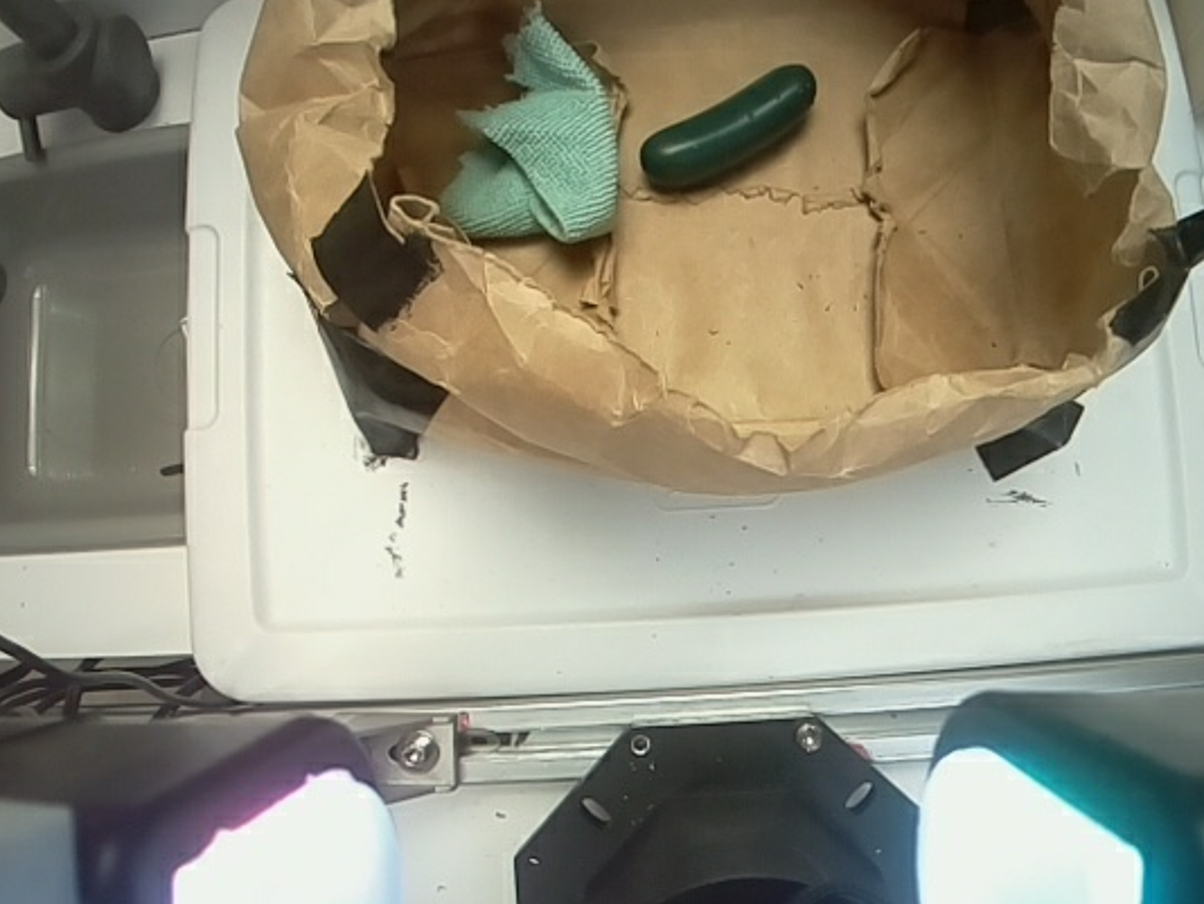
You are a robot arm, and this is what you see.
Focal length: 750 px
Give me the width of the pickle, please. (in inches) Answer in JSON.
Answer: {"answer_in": 1.0}
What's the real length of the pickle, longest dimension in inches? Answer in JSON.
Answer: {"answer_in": 2.8}
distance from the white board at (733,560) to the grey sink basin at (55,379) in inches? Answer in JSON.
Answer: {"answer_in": 11.6}
